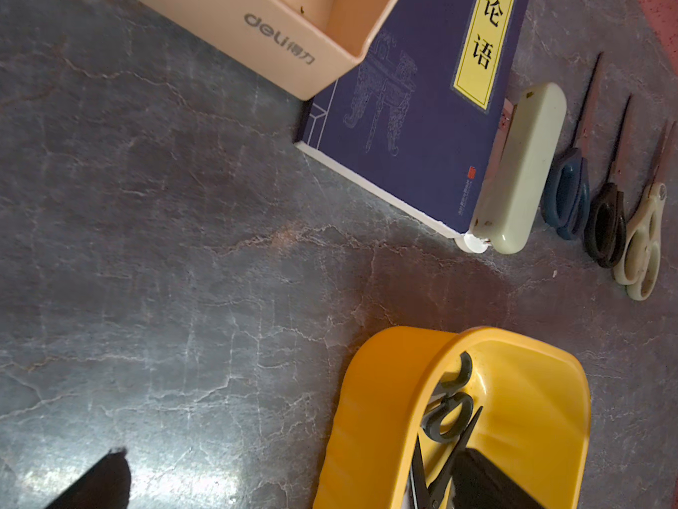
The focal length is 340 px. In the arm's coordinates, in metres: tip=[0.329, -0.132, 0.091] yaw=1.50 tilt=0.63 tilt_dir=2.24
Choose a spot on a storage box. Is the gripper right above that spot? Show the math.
Storage box: pixel (299, 30)
Going straight down, the gripper lands at: (213, 376)
Error right in the picture ≈ 0.021 m
Error up in the picture ≈ 0.136 m
Picture right, in the arm's axes = (cos(yaw), sin(yaw)) = (cos(1.50), sin(1.50)) = (0.071, 0.997)
Picture up, in the arm's axes = (-sin(yaw), cos(yaw)) = (-0.997, 0.071)
Move = error right × picture right + error up × picture up = 0.021 × (0.071, 0.997) + 0.136 × (-0.997, 0.071) = (-0.134, 0.031) m
Target = tip + move = (0.329, -0.132) + (-0.134, 0.031) = (0.195, -0.101) m
Length of the move = √((-0.134)² + 0.031²) = 0.138 m
Lined up (within 0.02 m)? 0.138 ≥ 0.02, so no
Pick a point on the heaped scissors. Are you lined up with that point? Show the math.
Heaped scissors: pixel (565, 200)
Going straight down, the gripper lands at: (213, 376)
Error right in the picture ≈ 0.306 m
Error up in the picture ≈ 0.100 m
Picture right, in the arm's axes = (cos(yaw), sin(yaw)) = (cos(1.50), sin(1.50)) = (0.071, 0.997)
Picture up, in the arm's axes = (-sin(yaw), cos(yaw)) = (-0.997, 0.071)
Move = error right × picture right + error up × picture up = 0.306 × (0.071, 0.997) + 0.100 × (-0.997, 0.071) = (-0.078, 0.312) m
Target = tip + move = (0.329, -0.132) + (-0.078, 0.312) = (0.251, 0.180) m
Length of the move = √((-0.078)² + 0.312²) = 0.322 m
Lined up (within 0.02 m)? 0.322 ≥ 0.02, so no
